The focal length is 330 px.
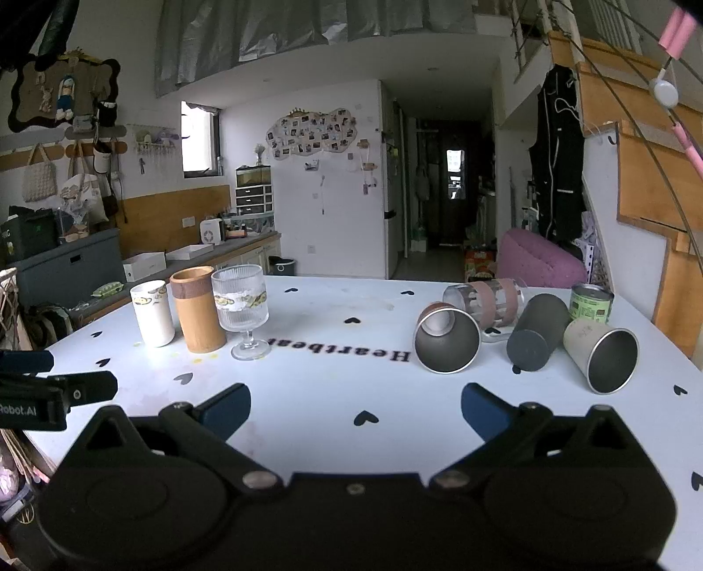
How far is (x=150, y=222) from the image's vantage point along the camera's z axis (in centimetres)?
213.6

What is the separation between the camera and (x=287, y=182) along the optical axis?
2896 millimetres

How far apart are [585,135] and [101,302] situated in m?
2.113

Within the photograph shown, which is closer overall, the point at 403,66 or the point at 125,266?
the point at 125,266

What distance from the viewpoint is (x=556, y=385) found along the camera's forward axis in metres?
0.327

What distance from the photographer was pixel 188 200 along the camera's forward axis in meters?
2.526

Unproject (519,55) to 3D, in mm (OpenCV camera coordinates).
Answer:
(877, -1368, 1232)

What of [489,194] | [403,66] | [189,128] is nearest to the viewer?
[403,66]

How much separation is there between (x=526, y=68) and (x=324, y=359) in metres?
1.658

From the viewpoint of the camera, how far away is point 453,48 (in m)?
1.594

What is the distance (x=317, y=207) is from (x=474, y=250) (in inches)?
59.53

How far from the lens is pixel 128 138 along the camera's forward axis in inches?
68.97

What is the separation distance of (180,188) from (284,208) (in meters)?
1.020

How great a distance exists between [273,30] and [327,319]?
2125 millimetres

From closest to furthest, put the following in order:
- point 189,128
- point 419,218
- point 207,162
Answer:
1. point 189,128
2. point 207,162
3. point 419,218

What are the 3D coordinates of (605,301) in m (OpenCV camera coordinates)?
(0.343, -0.005, 0.360)

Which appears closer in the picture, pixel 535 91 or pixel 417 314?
pixel 417 314

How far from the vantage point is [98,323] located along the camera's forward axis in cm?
54.8

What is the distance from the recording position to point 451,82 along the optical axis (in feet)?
7.645

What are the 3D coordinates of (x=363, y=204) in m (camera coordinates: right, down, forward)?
(0.039, -0.895, 2.802)

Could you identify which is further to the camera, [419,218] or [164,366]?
[419,218]

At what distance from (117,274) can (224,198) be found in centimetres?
168.6

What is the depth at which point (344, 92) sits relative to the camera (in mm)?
2468
